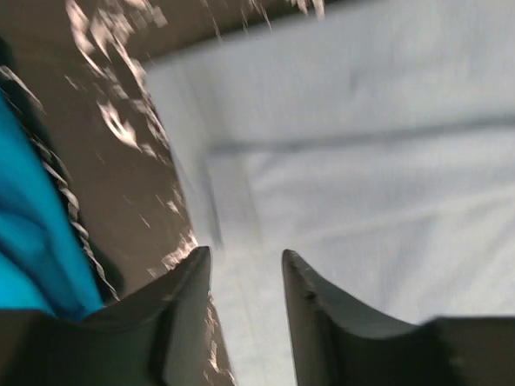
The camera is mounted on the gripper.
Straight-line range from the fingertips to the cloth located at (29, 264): 151 mm.
